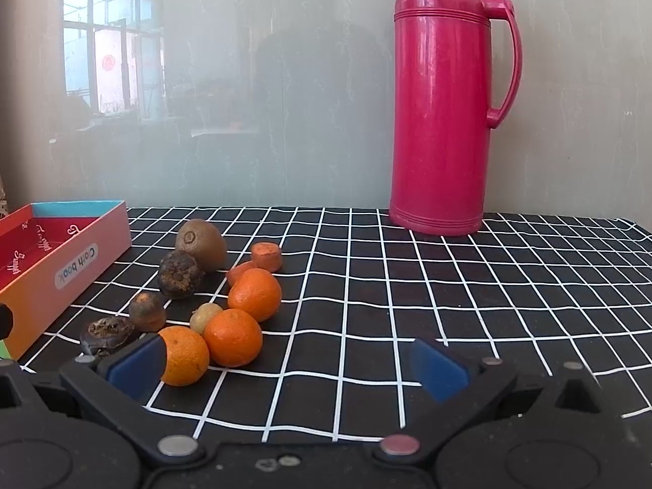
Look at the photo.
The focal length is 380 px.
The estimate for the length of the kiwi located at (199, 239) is 0.056m.
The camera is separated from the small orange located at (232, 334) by 0.244m.
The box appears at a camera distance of 0.418m.
